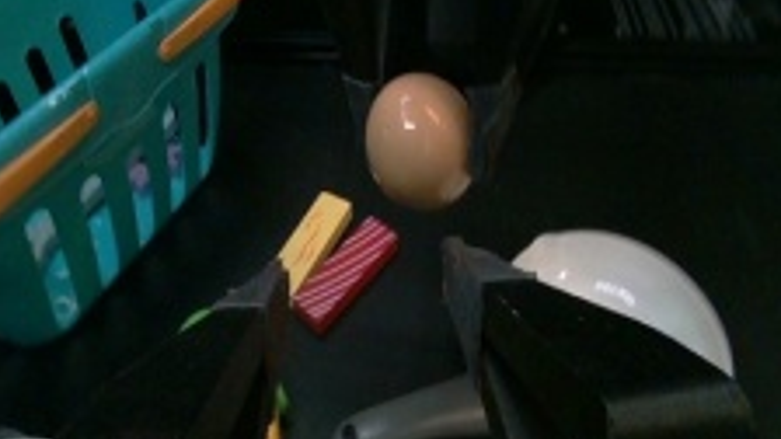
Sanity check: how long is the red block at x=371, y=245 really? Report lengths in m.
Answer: About 0.079 m.
